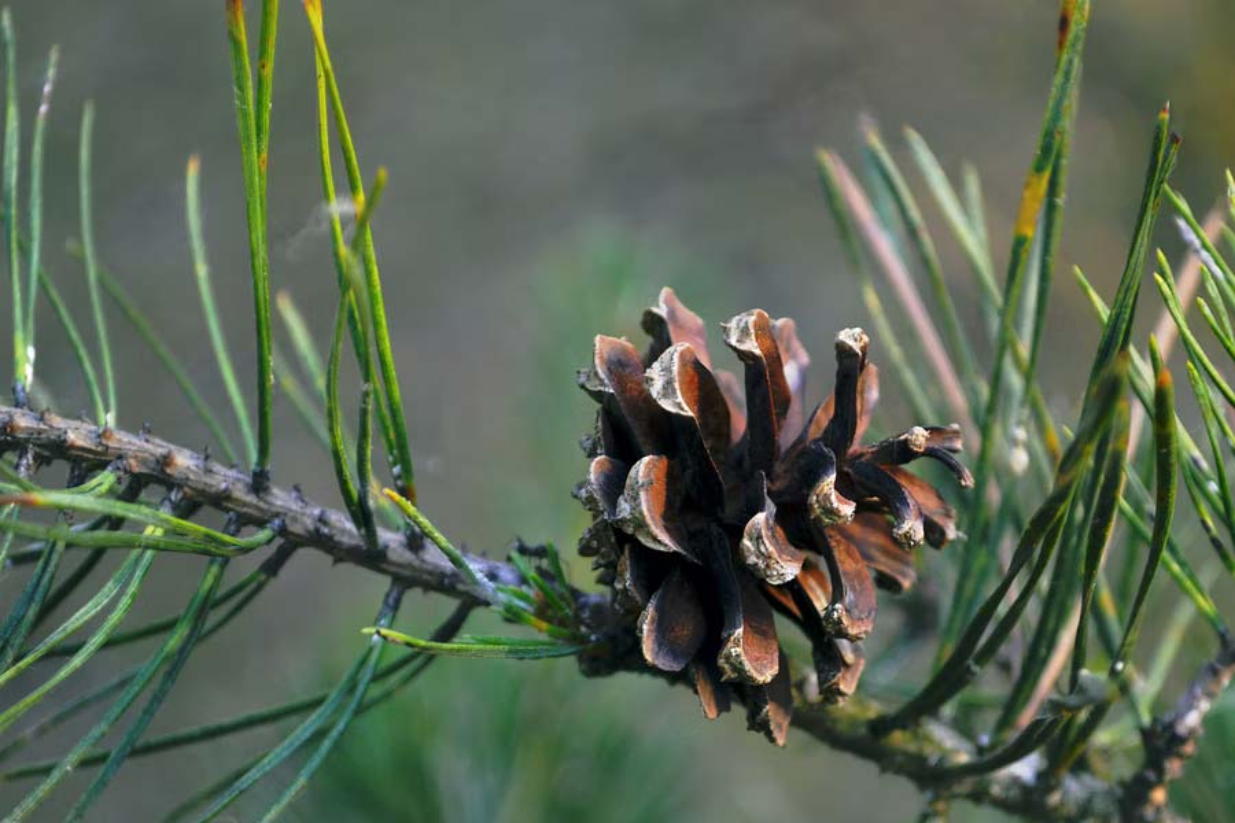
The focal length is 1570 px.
**Question:** Please tell me how long the green leaf at (93, 258) is. Answer in centimeters.
**Answer:** 3.8

**Question:** What distance separates the pine cone from the camera, in centimeters?
**Answer:** 15.5

**Question:** What's the grasp width for the pine cone, in centimeters?
**Answer:** 4.3

